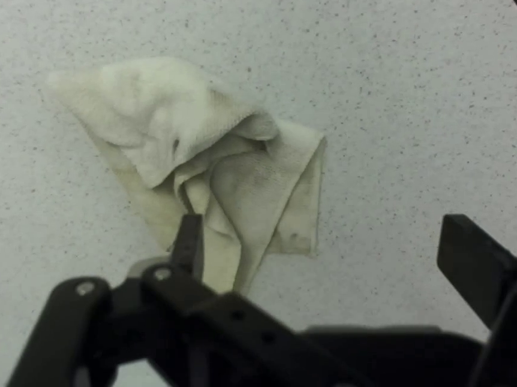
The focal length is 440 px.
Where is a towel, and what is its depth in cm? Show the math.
Position in the image: (218, 161)
Endpoints: (130, 200), (263, 109)
Apparent span = √((263 − 130)² + (200 − 109)²) = 161 px
True span ≈ 11.8 cm
Depth = focal length × true span ÷ apparent span = 440 × 11.8 ÷ 161 = 32.2 cm
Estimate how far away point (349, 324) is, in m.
0.361
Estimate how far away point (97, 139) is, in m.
0.308
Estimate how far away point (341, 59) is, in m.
0.281
